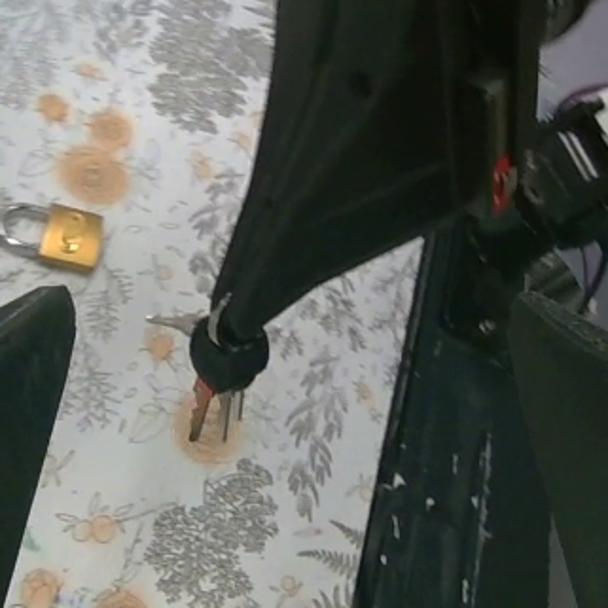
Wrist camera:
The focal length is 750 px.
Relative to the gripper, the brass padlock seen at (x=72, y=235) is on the left.
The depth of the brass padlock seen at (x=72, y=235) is 17 in.
